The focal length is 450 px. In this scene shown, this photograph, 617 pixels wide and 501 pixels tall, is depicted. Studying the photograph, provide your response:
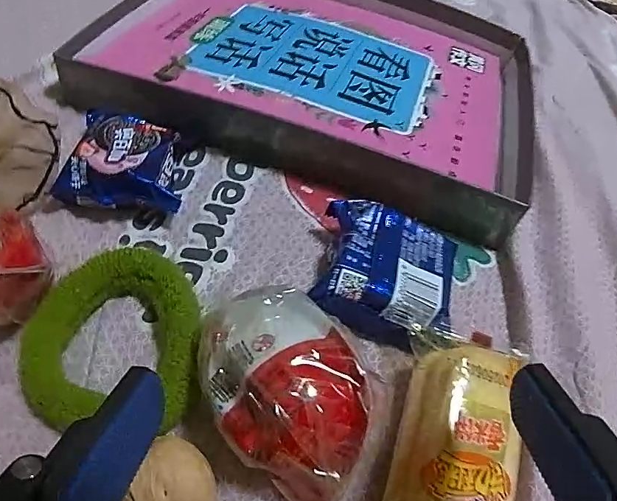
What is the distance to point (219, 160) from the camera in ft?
0.817

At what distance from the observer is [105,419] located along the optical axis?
0.083 meters

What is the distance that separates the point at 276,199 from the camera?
0.771 feet

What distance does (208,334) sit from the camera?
142mm

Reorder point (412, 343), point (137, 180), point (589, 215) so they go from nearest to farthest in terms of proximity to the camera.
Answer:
point (412, 343) < point (137, 180) < point (589, 215)

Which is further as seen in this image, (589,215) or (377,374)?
(589,215)

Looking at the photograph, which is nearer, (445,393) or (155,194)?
(445,393)

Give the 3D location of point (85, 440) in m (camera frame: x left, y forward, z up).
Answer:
(0.044, 0.075, -0.037)

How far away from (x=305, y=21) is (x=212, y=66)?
103mm

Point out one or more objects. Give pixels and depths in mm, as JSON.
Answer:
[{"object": "pink book", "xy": [316, 59], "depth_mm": 311}, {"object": "walnut", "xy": [169, 494], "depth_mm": 119}, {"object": "shallow dark box", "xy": [285, 131], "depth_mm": 231}, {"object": "yellow cake packet", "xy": [454, 466], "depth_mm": 128}]

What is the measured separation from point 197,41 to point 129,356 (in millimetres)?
247

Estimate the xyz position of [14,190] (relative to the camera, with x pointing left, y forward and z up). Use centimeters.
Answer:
(14.4, 18.5, 2.8)

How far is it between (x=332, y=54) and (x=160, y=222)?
0.192 metres

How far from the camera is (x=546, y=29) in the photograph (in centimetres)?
40.6

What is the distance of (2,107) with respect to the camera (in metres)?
0.188

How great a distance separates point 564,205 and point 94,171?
0.891 feet

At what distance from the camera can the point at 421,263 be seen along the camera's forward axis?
0.193m

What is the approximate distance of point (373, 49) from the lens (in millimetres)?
333
